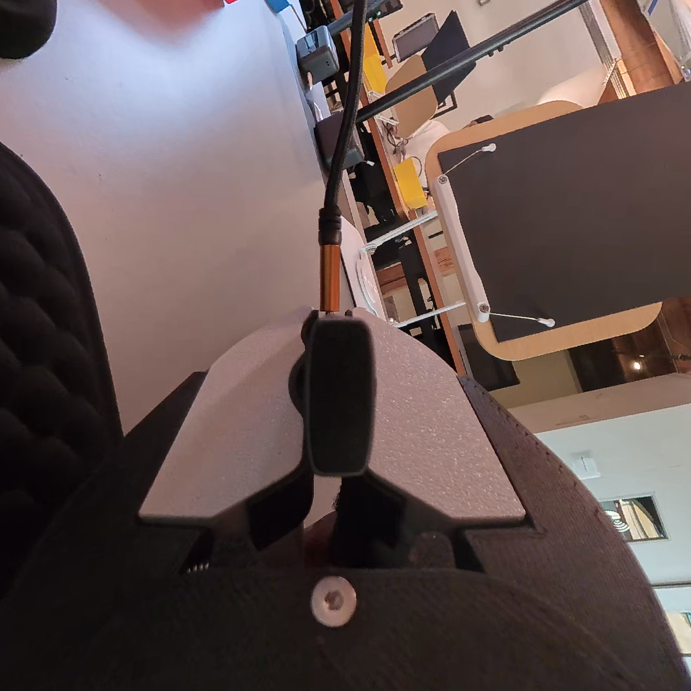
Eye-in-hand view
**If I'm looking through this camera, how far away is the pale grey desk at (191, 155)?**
0.260 m or so.

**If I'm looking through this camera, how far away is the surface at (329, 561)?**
0.149 m or so.

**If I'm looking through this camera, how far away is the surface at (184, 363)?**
0.200 m or so.

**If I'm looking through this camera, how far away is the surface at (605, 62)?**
4.152 m or so.

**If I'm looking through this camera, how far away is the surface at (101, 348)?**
0.138 m or so.

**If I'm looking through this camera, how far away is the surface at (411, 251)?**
1.836 m or so.

